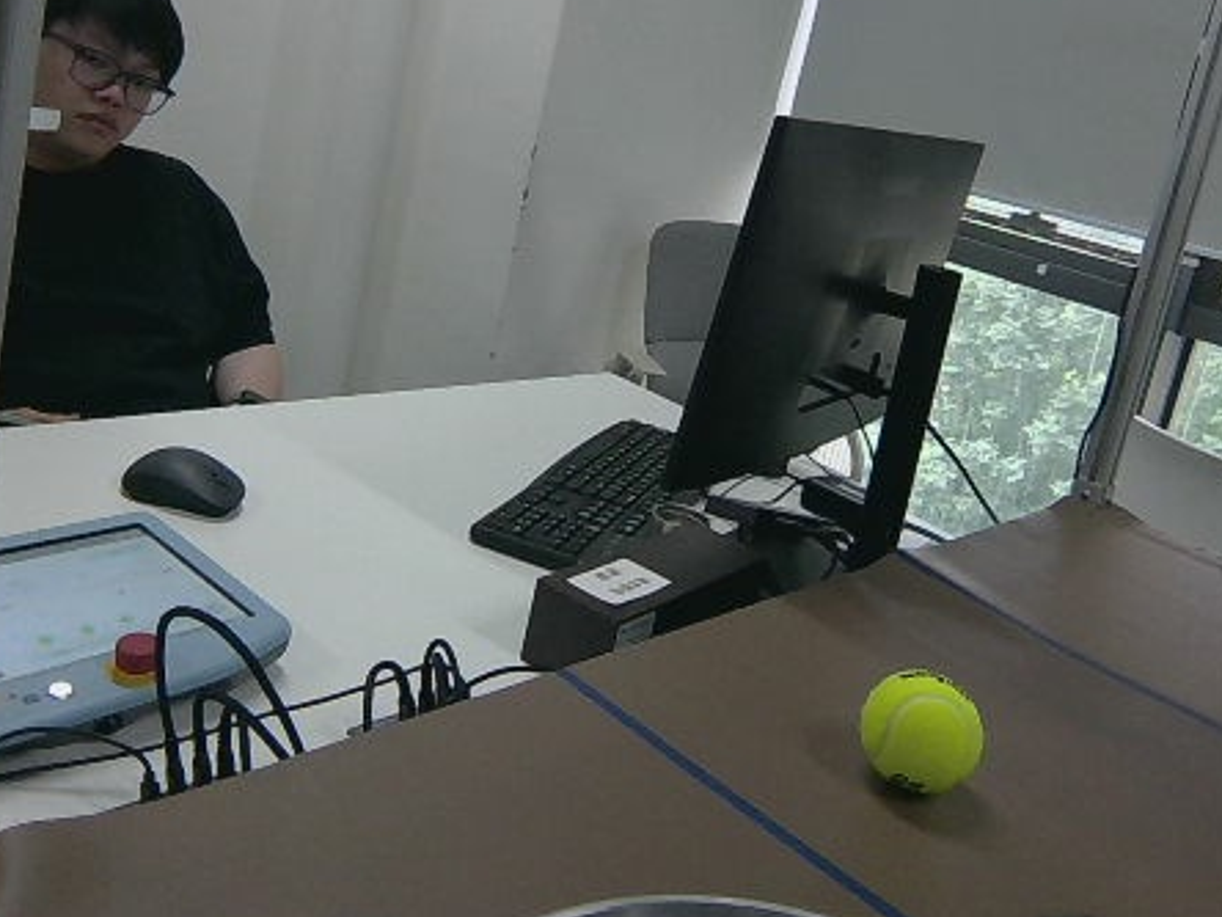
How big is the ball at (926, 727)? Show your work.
True size ~ 6.6 cm
Edges: (880, 773), (962, 692)
Apparent size = sqrt((962 - 880)**2 + (773 - 692)**2) = 115 px
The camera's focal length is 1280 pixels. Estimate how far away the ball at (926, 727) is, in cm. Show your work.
Distance = focal length * true size / apparent size = 1280 * 6.6 / 115 = 73.5 cm
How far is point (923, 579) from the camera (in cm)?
105.0
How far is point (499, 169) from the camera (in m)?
2.37
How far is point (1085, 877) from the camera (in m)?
0.69
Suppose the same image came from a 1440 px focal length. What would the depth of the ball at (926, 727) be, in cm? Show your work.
Distance = focal length * true size / apparent size = 1440 * 6.6 / 115 = 82.6 cm
